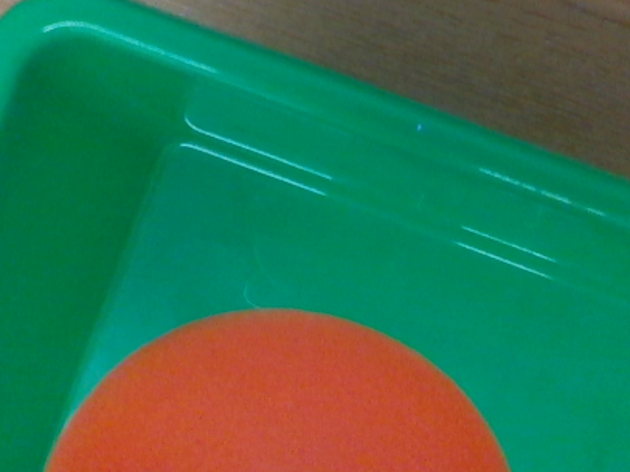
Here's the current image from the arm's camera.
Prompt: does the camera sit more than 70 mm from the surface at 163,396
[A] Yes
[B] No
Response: [A]

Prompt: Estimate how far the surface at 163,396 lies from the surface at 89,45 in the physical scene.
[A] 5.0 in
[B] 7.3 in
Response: [A]

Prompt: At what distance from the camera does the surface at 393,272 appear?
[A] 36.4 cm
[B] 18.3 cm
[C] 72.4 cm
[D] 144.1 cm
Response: [A]

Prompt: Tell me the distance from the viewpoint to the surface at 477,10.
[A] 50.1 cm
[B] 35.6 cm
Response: [B]

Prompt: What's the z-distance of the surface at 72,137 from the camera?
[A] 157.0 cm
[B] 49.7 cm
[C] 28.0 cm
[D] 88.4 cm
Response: [C]

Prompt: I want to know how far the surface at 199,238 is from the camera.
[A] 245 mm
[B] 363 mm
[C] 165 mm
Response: [B]

